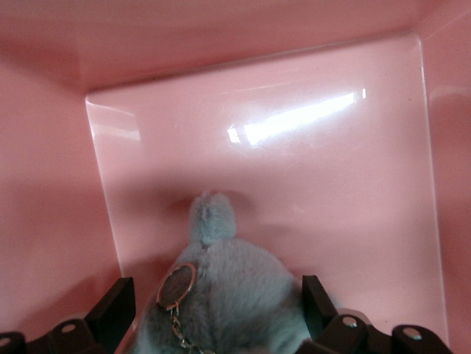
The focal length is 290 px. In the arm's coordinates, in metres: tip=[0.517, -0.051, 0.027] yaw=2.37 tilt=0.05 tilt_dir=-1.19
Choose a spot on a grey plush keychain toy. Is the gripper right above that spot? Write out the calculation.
Grey plush keychain toy: pixel (220, 296)
Spot straight below the gripper: (218, 282)
Error right in the image ~ 0.004 m
Error up in the image ~ 0.005 m (measured in the arm's xy plane; from this camera angle, the point appears below the landing spot)
Image right, in the arm's axes = (cos(yaw), sin(yaw)) = (cos(2.37), sin(2.37)) = (-0.717, 0.697)
Image up, in the arm's axes = (-sin(yaw), cos(yaw)) = (-0.697, -0.717)
Move = error right * image right + error up * image up = 0.004 * (-0.717, 0.697) + 0.005 * (-0.697, -0.717) = (-0.006, -0.001) m
New position = tip + move = (0.517, -0.051) + (-0.006, -0.001) = (0.511, -0.052) m
Length of the move = sqrt((-0.006)**2 + (-0.001)**2) = 0.006 m
Lined up (within 0.02 m)? 0.006 < 0.02, so yes
